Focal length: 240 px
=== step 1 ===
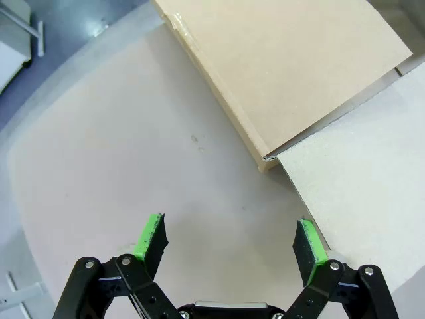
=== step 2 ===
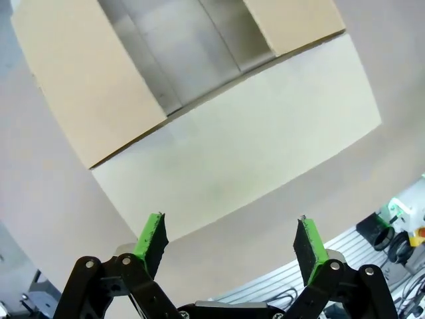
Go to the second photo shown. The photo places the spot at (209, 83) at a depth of 33.8 cm.
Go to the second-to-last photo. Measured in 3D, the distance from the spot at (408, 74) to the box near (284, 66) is 10.9 cm.
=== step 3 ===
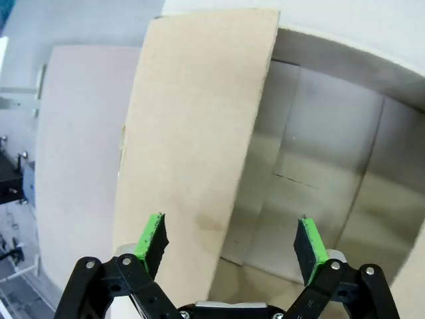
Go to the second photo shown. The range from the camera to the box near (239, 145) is 26.4 cm.
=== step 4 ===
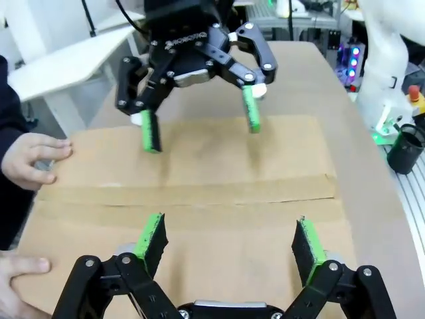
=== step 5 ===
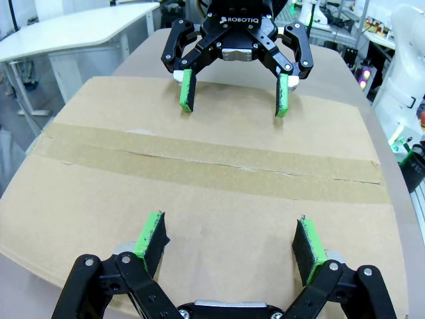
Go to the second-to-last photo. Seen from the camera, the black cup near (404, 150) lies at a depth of 44.5 cm.
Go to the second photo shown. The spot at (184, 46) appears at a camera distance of 32.0 cm.
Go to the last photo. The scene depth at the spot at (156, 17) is 215.1 cm.
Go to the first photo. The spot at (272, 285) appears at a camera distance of 23.4 cm.
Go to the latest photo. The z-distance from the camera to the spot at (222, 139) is 21.5 cm.
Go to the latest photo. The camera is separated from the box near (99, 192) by 17.6 cm.
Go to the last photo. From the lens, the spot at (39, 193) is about 17.1 cm away.
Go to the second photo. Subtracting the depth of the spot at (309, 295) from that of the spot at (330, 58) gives 15.3 cm.
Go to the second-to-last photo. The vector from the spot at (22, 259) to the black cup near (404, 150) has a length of 72.1 cm.
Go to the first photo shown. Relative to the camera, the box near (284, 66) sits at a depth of 13.8 cm.
